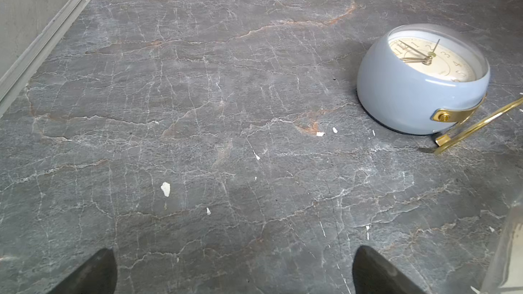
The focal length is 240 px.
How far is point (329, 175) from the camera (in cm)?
18.4
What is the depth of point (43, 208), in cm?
16.1
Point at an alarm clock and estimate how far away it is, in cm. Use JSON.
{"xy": [424, 72], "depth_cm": 18.3}
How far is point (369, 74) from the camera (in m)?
0.201
